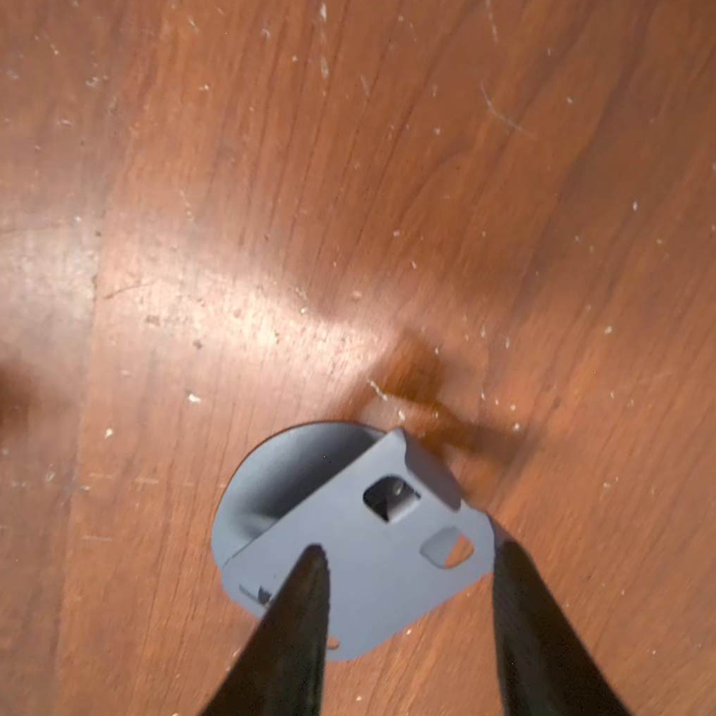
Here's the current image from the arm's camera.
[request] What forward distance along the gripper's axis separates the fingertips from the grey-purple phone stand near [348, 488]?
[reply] The grey-purple phone stand near [348, 488] is 34 mm ahead.
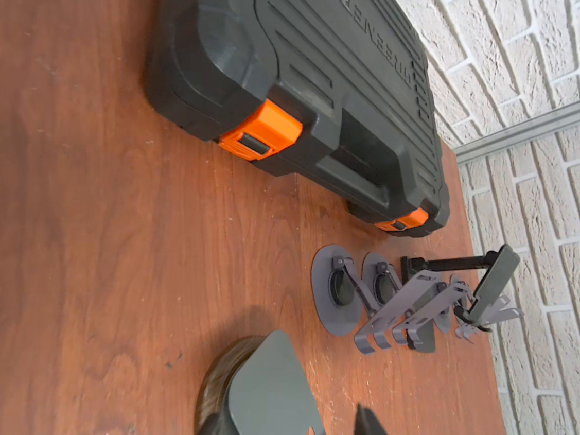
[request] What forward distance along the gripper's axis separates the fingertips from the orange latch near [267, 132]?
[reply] The orange latch near [267, 132] is 176 mm ahead.
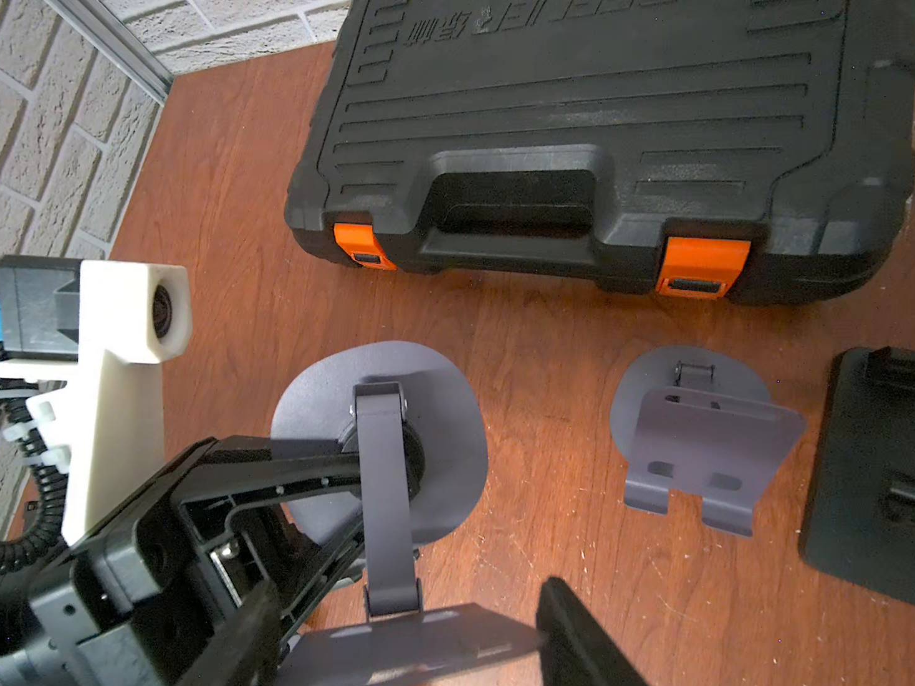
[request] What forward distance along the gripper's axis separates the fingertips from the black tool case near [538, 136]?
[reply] The black tool case near [538, 136] is 225 mm ahead.
